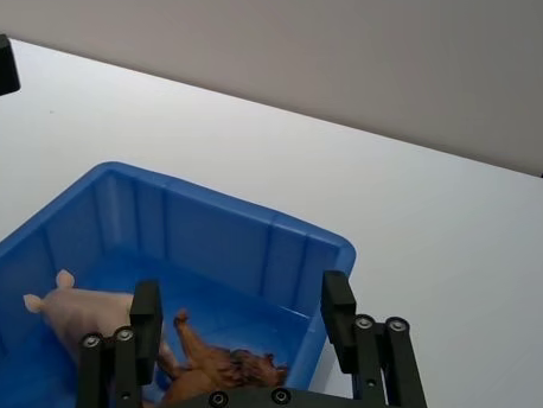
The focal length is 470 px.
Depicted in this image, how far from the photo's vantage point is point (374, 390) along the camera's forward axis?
0.441 ft

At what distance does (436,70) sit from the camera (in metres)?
0.474

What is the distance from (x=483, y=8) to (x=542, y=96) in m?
0.102

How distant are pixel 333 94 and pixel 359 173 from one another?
114 millimetres

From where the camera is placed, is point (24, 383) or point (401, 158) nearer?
point (24, 383)

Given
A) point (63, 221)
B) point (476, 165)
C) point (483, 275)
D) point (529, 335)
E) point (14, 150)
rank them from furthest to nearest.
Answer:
point (476, 165)
point (14, 150)
point (483, 275)
point (529, 335)
point (63, 221)

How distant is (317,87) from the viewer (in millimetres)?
526

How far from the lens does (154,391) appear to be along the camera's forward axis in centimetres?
26.6

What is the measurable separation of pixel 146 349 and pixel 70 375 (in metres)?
0.148

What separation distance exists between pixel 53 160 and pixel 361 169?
29.6 centimetres

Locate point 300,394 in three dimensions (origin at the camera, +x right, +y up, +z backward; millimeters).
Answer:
(7, -46, -117)

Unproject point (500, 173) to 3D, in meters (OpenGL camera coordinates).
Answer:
(0.229, 0.031, -0.488)

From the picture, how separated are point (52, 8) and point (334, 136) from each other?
1.346ft

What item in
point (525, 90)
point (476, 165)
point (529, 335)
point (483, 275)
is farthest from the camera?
point (476, 165)

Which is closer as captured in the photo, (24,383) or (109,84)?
(24,383)

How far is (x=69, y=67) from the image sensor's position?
56.6 cm

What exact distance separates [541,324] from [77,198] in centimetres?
32.7

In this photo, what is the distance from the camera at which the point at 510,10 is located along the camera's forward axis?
42.2 cm

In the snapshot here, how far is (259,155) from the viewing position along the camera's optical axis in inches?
18.27

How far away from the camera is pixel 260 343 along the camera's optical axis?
0.300m

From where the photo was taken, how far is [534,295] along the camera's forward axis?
1.205 ft

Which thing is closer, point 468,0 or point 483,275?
point 483,275

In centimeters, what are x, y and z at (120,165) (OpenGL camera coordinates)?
(-10.3, 2.6, -30.9)
